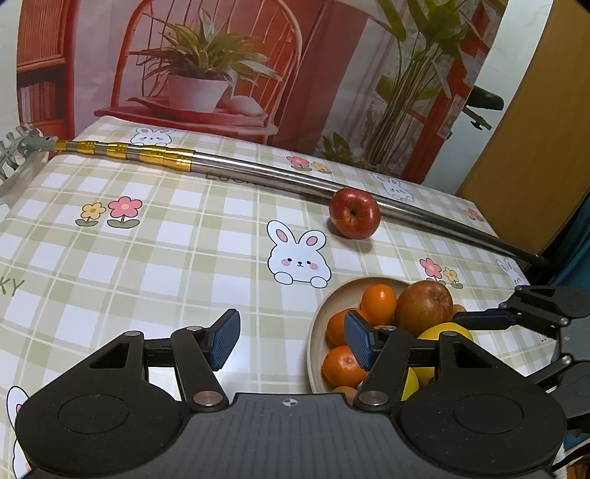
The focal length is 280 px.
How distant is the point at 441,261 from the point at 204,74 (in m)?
0.600

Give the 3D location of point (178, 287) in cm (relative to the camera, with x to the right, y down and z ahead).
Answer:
(-10.2, 4.2, 23.0)

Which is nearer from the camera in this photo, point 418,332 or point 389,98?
point 418,332

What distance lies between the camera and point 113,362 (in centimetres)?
7.4

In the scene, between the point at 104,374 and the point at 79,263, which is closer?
the point at 104,374

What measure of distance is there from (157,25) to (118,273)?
0.538 meters

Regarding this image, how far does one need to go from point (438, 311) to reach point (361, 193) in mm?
169

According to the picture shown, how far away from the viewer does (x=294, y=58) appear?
1.761 feet

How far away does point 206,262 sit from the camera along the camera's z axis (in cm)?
26.0

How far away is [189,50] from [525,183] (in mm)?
853

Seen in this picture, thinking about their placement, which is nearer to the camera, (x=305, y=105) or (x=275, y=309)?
(x=275, y=309)

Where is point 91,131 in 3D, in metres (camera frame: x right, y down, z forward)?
(-0.358, -0.196, 0.374)

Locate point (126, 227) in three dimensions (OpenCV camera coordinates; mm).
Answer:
(-175, -14, 256)

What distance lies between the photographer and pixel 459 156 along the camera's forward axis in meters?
1.024

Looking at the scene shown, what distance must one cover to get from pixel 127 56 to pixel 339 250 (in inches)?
23.69

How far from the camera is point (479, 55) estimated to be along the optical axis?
540mm

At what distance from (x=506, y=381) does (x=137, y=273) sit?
0.867ft

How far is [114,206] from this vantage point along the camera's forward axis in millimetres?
270

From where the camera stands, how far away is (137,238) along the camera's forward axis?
252 mm

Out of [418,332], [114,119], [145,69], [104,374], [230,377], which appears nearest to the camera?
[104,374]

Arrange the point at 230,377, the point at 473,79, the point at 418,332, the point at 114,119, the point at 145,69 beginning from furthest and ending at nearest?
the point at 473,79
the point at 145,69
the point at 114,119
the point at 418,332
the point at 230,377

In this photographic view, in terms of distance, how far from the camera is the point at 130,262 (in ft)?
0.753

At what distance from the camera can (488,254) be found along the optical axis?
47.1 centimetres
